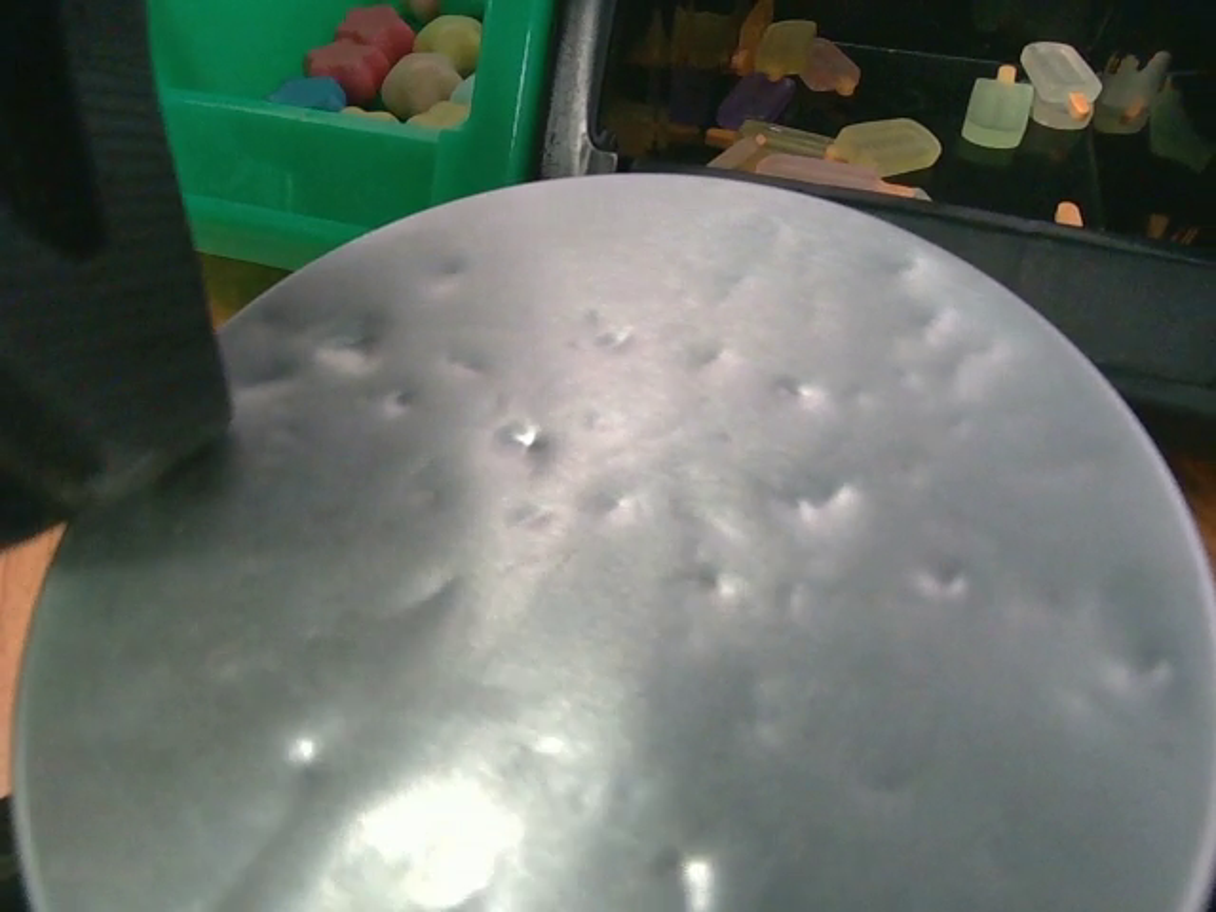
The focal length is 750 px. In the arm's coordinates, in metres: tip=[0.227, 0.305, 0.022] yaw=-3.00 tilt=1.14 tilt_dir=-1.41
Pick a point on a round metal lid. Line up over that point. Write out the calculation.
Round metal lid: at (656, 542)
Spot straight below the gripper: (617, 718)
Offset right in the image ~ 0.004 m
Offset up in the image ~ -0.006 m (measured in the arm's xy plane; from this camera angle, the point appears above the landing spot)
Image right, in the arm's axes = (cos(yaw), sin(yaw)) = (cos(-3.00), sin(-3.00)) = (-0.990, -0.141)
Image up, in the arm's axes = (-sin(yaw), cos(yaw)) = (0.141, -0.990)
Move = offset right * image right + offset up * image up = 0.004 * (-0.990, -0.141) + (-0.006) * (0.141, -0.990) = (-0.005, 0.005) m
New position = tip + move = (0.227, 0.305) + (-0.005, 0.005) = (0.222, 0.310) m
Length of the move = sqrt((-0.005)**2 + 0.005**2) = 0.007 m
Lined up already (within 0.02 m)? 0.007 < 0.02, so yes
